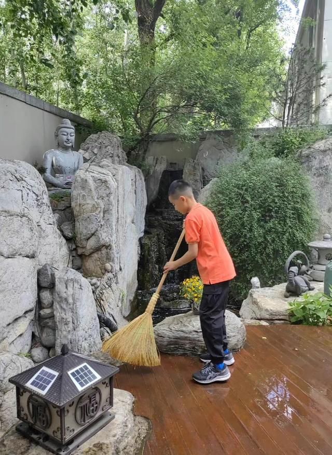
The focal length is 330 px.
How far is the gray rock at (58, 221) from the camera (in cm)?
470.7
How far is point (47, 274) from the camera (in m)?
3.48
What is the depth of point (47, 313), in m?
3.38
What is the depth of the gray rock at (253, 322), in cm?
429.7
